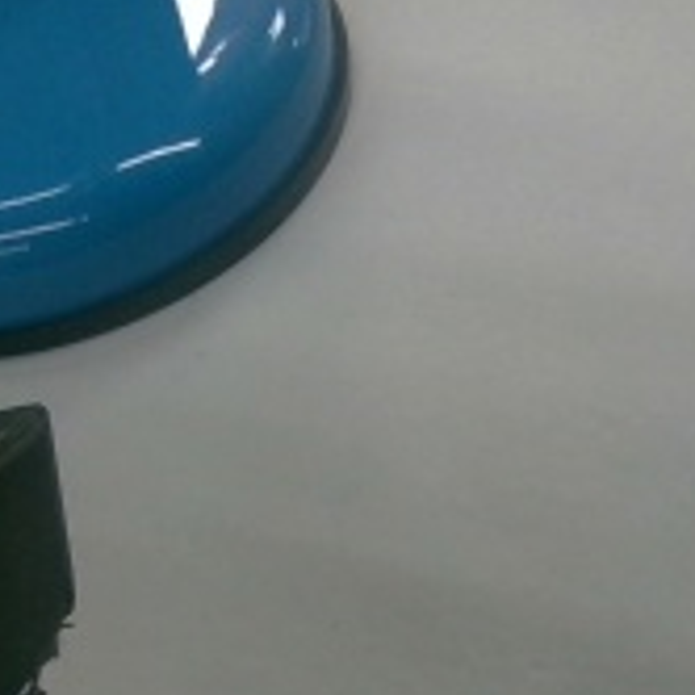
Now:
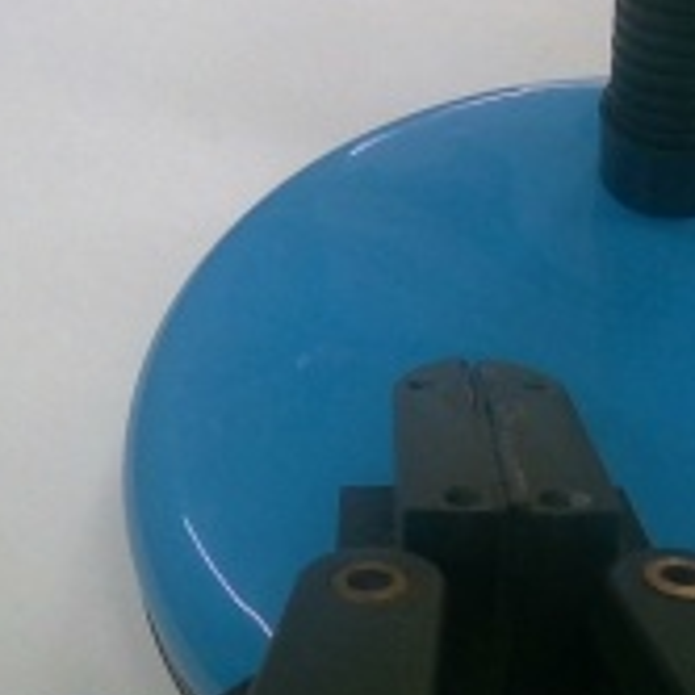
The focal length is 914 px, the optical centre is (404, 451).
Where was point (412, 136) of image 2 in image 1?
out of view
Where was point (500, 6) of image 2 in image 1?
out of view
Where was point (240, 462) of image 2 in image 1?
out of view
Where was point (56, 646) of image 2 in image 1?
out of view
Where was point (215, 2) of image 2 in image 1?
out of view
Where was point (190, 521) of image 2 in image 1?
out of view
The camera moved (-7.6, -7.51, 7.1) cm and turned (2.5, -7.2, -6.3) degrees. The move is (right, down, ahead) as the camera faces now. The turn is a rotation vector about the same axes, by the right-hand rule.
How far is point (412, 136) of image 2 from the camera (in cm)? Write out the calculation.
In image 1: out of view, so can't triangulate
Depth by eye: about 15.8 cm
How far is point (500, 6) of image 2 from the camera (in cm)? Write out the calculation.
In image 1: out of view, so can't triangulate
Depth by eye: about 22.6 cm
